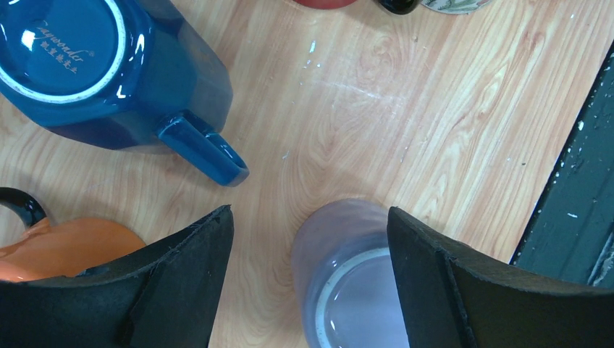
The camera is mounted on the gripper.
Operator: To reach where the blue mug @ (87, 65) sits, must the orange mug @ (65, 246) move closer to the camera or farther from the camera?
Robot: closer
Operator: How far should the blue mug @ (87, 65) move left/right, up/down and forward/back, in the camera's frame, to reach where the lavender mug @ (347, 283) is? Give it in millimetres. A rough figure will do.
Robot: 96 millimeters right, 89 millimeters down and 41 millimeters forward
Operator: Going by the photo, to move the lavender mug @ (347, 283) to where the orange mug @ (65, 246) is, would you go right or left?
Robot: left
Operator: On screen, must the blue mug @ (87, 65) move down or up to reach the orange mug @ (65, 246)?
Robot: down
